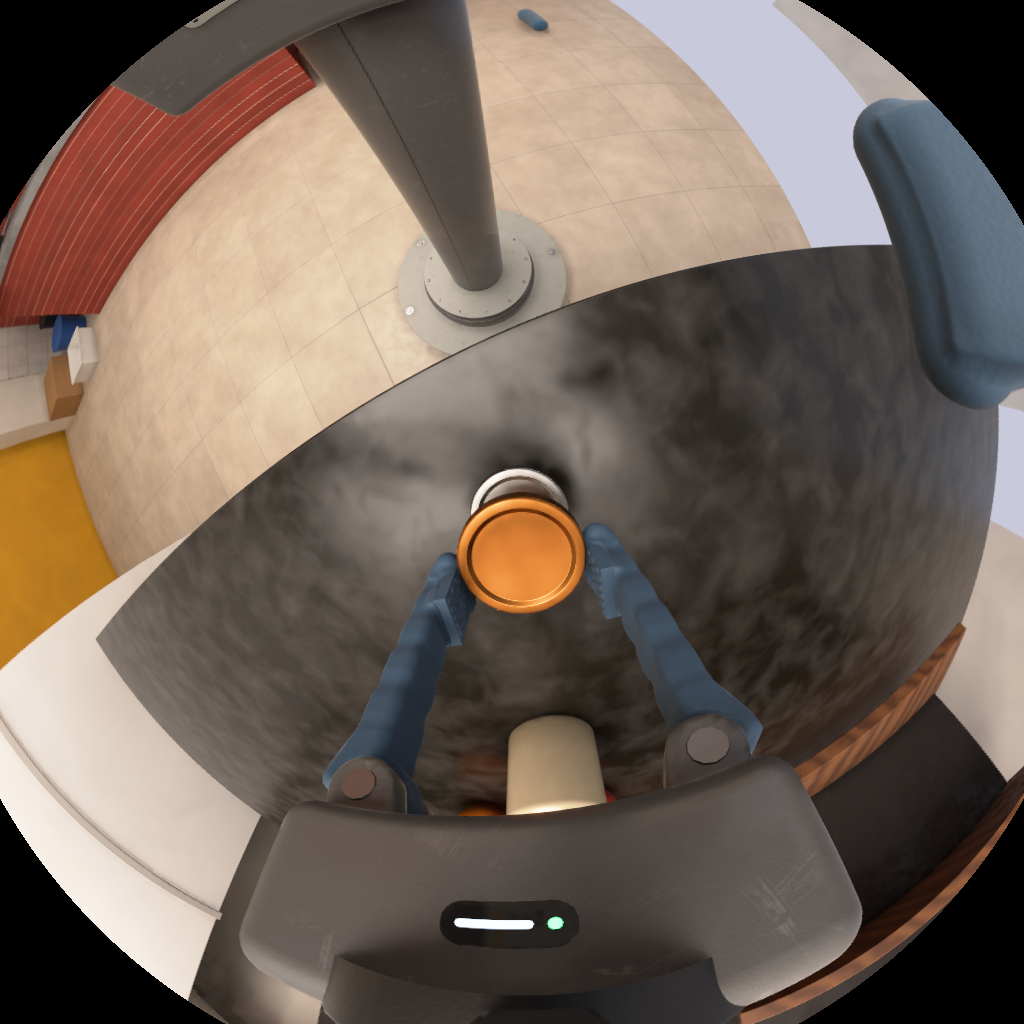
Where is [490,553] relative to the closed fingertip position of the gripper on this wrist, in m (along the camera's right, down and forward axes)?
(-0.017, -0.009, -0.013)

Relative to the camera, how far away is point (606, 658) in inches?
10.58

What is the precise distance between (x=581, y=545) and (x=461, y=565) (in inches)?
2.20

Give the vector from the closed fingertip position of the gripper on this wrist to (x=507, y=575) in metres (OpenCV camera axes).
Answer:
(-0.009, 0.001, -0.009)

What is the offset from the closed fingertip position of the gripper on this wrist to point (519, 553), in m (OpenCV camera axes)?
(-0.004, -0.009, -0.013)

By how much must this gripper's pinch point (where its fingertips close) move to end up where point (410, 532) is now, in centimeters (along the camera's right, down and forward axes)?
(-7.6, -1.4, 6.0)

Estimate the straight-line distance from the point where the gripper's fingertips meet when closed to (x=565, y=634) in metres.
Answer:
0.114

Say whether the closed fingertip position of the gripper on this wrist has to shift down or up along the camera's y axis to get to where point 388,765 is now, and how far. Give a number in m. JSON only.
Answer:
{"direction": "down", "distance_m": 0.031}

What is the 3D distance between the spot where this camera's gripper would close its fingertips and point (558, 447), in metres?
0.082

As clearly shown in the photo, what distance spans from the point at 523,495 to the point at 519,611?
0.058 metres

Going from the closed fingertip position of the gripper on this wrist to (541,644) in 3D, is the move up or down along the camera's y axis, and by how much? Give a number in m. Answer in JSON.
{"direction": "down", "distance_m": 0.075}

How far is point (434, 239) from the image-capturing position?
20.88 inches

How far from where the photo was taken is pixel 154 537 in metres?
1.319

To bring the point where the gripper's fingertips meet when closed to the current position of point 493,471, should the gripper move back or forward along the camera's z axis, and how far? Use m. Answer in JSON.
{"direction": "forward", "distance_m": 0.045}

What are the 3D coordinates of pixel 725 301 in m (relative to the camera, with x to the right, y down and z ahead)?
(0.143, -0.141, 0.177)

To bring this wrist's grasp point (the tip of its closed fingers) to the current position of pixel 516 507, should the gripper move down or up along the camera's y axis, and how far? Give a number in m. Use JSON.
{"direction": "up", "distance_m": 0.030}

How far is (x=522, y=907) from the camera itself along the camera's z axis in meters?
0.026

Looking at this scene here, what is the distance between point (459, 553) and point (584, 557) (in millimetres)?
57

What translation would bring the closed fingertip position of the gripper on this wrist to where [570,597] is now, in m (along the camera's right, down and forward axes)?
(0.035, 0.033, 0.074)

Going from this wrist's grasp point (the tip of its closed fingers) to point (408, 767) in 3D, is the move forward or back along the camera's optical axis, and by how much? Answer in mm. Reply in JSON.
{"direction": "back", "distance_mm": 94}
